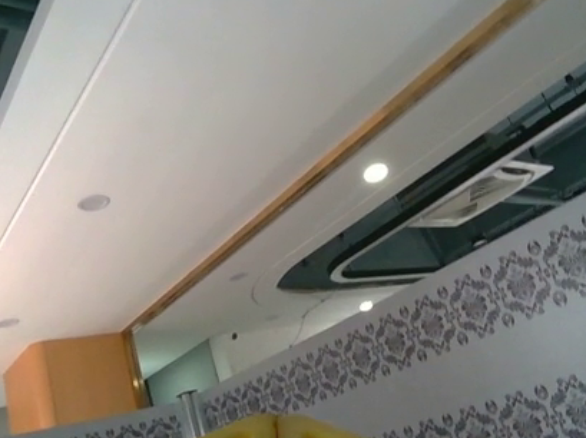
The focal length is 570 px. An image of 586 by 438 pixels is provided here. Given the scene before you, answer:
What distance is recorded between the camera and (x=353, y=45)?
202.4 centimetres

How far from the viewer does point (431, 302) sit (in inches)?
26.46

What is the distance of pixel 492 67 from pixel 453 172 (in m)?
1.35

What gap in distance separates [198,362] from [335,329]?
15.245 feet

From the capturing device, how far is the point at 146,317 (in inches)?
155.26

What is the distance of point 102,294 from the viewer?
11.122 feet

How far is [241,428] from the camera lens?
0.08 metres

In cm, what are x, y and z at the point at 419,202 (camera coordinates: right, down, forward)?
(86.4, -11.1, 391.8)

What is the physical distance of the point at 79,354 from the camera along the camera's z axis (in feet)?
12.60

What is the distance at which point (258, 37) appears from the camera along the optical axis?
71.41 inches

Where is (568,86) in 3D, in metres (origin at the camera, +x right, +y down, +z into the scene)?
(1.575, -0.759, 3.293)

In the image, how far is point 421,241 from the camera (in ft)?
16.54

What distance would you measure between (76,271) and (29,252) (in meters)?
0.40

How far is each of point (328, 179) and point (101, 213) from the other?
1.16 meters

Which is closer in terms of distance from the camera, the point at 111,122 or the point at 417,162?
the point at 111,122

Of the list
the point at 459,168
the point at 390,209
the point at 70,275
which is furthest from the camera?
the point at 390,209

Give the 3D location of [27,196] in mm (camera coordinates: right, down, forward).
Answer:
(-1037, -87, 2159)

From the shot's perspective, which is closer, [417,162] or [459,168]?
[417,162]

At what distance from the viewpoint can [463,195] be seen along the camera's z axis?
4009 millimetres

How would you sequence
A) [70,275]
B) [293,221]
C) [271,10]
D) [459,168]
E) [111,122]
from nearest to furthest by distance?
[271,10] < [111,122] < [70,275] < [293,221] < [459,168]

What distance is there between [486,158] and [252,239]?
1.61 meters

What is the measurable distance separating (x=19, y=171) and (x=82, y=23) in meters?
0.74

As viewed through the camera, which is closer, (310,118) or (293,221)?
(310,118)
